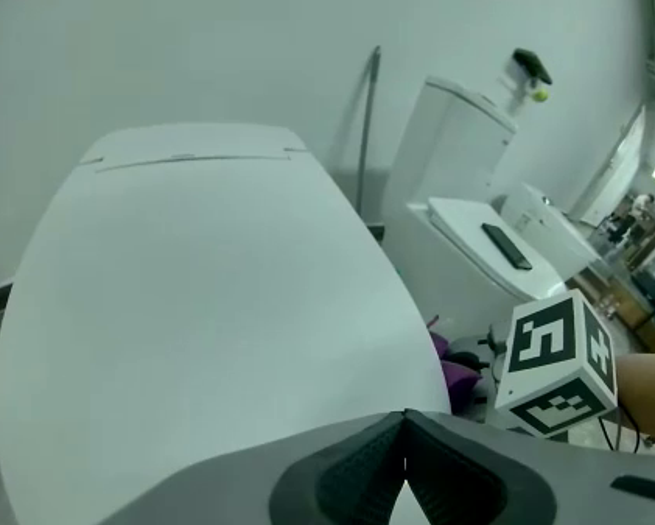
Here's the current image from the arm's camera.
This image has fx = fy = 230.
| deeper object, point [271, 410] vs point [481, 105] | point [481, 105] |
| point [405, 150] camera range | 0.626 m |
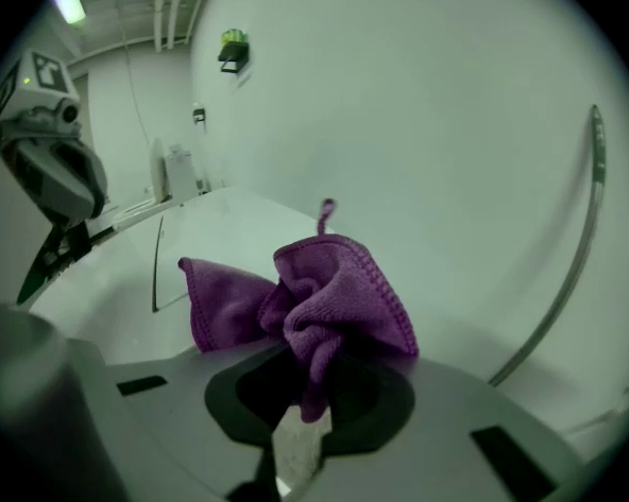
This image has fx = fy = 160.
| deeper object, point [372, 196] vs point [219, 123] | point [219, 123] |
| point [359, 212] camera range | 0.383 m |
